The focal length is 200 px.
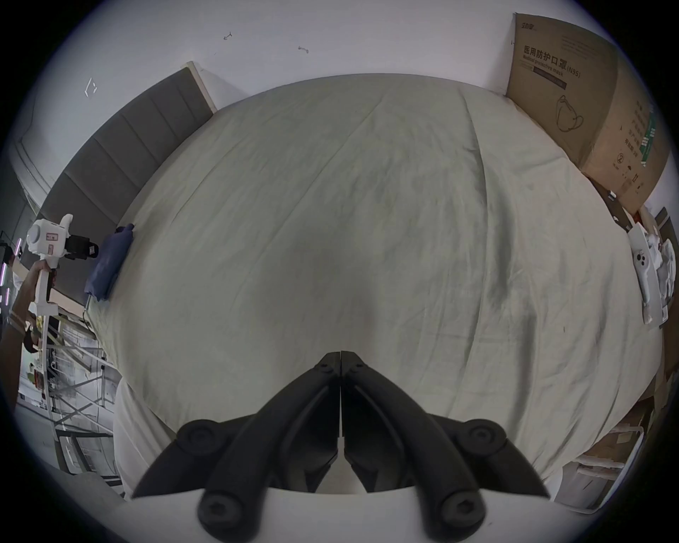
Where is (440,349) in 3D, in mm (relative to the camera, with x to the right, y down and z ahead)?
(84, 64, 146)

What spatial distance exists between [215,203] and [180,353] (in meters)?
0.23

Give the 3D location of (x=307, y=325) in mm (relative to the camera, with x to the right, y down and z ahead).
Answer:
(-28, 47, 172)

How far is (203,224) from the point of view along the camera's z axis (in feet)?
0.85

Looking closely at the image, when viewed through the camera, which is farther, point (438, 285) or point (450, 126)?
point (450, 126)

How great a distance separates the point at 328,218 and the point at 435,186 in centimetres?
14.2

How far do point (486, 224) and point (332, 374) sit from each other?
22.4cm

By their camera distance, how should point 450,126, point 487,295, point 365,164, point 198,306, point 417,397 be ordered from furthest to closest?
point 450,126 → point 365,164 → point 198,306 → point 487,295 → point 417,397

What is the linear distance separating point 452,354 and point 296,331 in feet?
0.45

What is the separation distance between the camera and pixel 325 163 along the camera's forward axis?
0.27 m

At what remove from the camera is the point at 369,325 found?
0.540 ft

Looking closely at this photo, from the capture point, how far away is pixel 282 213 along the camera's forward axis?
236mm

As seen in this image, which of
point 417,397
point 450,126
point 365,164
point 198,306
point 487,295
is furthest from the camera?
point 450,126

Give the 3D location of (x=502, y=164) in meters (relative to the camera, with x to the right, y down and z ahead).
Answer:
(0.267, -0.176, 0.225)

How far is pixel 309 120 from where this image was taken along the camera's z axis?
1.177 ft

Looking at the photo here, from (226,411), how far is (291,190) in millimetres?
273

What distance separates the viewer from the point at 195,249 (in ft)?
0.79

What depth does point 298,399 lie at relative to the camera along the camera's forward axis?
2.40 inches

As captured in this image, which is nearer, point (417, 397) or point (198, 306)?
point (417, 397)

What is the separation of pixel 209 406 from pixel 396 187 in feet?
1.07

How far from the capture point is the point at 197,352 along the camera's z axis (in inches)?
6.84

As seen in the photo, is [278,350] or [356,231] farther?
[356,231]

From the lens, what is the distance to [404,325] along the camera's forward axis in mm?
160
